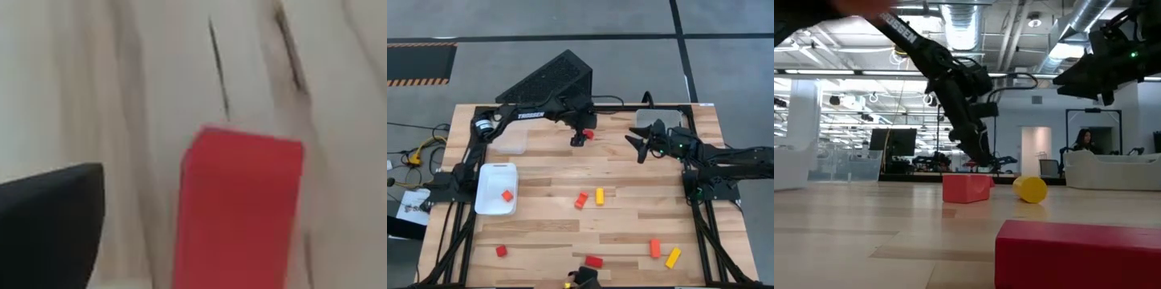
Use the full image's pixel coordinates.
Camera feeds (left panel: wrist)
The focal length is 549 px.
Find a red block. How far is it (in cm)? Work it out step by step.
Pixel: (235, 249)
Opposite edges: (175, 245), (289, 259)
Span in the image = sqrt((289 - 175)^2 + (259 - 245)^2) = 115 px
Real span ≈ 2.9 cm
Depth = focal length * real span / span in the image = 549 * 2.9 / 115 = 13.8 cm
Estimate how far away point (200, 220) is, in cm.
13.8
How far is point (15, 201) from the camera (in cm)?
7.9
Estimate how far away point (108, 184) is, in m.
0.16
